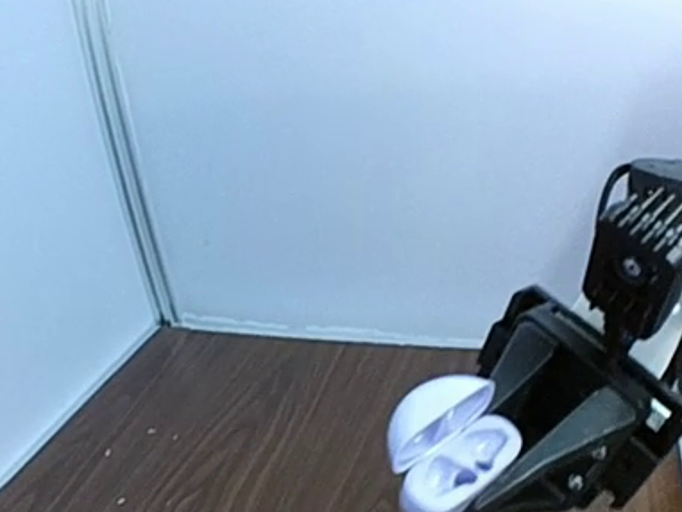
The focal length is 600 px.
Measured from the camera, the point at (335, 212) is 0.786 metres away.
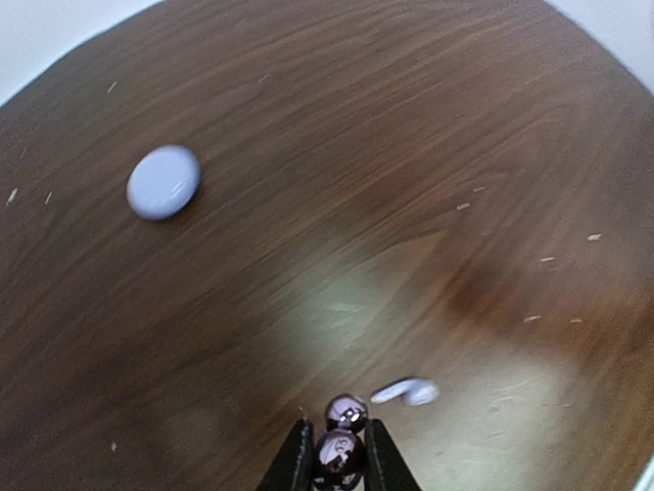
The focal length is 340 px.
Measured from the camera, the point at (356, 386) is 0.185 metres away.
